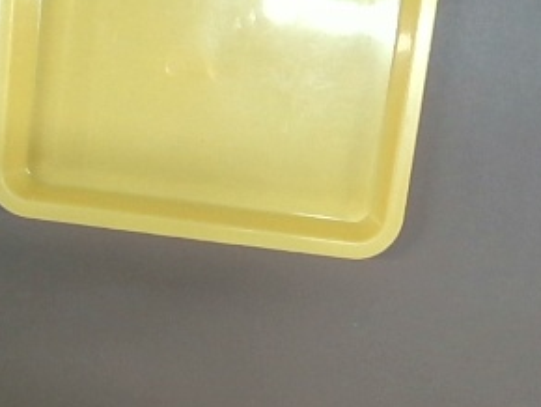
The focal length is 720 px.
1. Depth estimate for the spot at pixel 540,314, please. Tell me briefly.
Along the camera's viewing axis, the spot at pixel 540,314 is 60.4 cm out.
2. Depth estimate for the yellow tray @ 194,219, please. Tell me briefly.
Along the camera's viewing axis, the yellow tray @ 194,219 is 58.2 cm out.
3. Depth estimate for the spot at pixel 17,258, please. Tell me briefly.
Along the camera's viewing axis, the spot at pixel 17,258 is 61.4 cm out.
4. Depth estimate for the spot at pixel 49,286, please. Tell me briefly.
Along the camera's viewing axis, the spot at pixel 49,286 is 61.7 cm out.
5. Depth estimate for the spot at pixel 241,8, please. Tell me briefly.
Along the camera's viewing axis, the spot at pixel 241,8 is 57.0 cm out.
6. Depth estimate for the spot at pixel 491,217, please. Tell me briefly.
Along the camera's viewing axis, the spot at pixel 491,217 is 59.1 cm out.
